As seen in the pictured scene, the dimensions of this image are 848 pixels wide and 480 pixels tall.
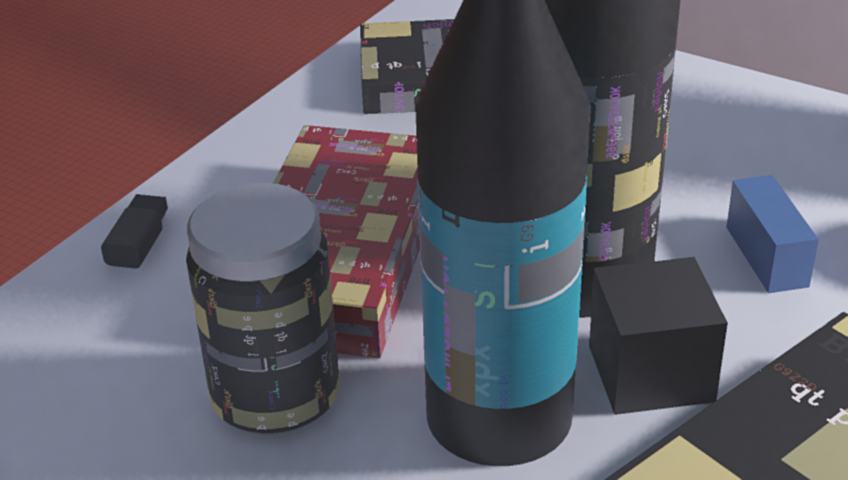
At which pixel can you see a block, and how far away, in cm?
(771, 234), 74.3 cm

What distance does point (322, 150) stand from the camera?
0.82 m

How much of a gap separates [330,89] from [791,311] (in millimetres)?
376

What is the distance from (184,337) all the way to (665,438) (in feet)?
0.91

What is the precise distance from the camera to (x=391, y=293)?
0.73 m

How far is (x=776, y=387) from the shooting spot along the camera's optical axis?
64.6 centimetres

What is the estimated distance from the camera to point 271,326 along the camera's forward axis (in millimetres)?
627

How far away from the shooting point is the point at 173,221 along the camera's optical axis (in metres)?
0.83

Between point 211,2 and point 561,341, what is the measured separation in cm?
209.4

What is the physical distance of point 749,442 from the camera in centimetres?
61.7

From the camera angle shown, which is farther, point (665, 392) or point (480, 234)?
point (665, 392)

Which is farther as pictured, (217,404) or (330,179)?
(330,179)

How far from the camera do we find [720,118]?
2.975 ft

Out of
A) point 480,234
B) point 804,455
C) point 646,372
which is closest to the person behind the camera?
point 480,234

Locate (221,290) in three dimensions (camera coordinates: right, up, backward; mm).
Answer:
(-95, -24, -618)

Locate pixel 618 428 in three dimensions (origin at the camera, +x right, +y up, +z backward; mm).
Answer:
(99, -96, -674)

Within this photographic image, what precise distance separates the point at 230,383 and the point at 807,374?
11.24 inches

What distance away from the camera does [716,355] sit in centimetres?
66.6
